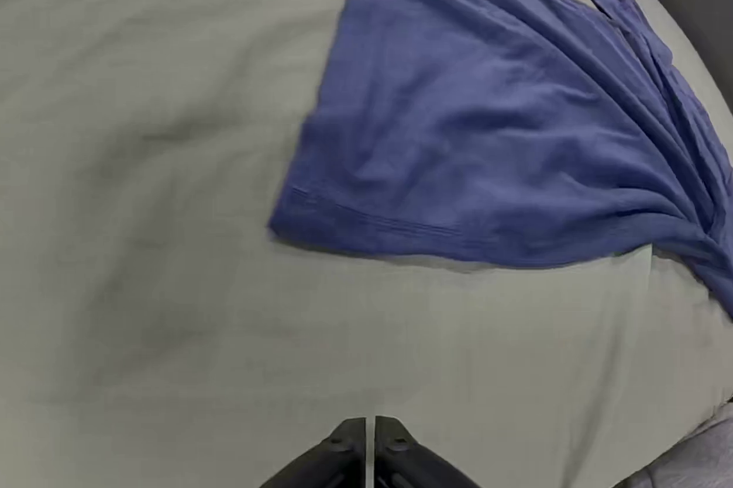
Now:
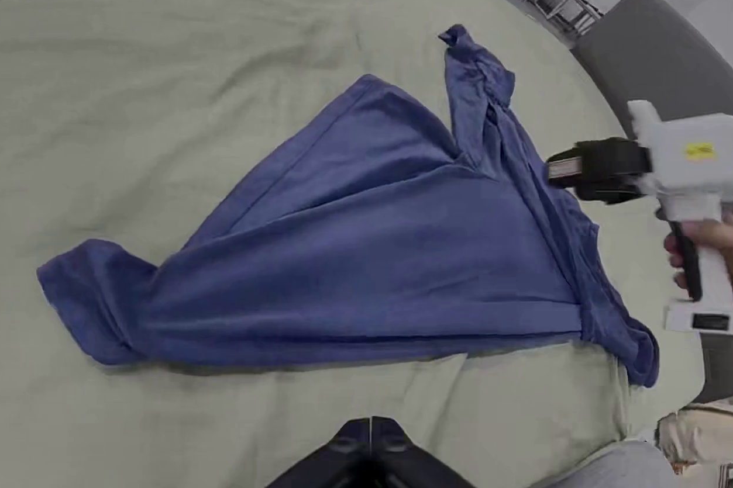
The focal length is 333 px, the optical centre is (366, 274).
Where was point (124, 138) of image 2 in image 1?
[183, 29]
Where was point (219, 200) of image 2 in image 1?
[320, 80]
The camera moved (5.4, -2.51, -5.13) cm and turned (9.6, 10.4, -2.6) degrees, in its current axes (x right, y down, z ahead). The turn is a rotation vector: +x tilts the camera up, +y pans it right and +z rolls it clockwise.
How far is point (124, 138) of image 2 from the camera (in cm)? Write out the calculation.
Same point in image 1: (183, 29)
Lens distortion: too large to triangulate
Estimated depth ~ 19.7 cm
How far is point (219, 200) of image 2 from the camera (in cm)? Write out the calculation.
Same point in image 1: (320, 80)
Lens distortion: too large to triangulate
Estimated depth ~ 21.5 cm
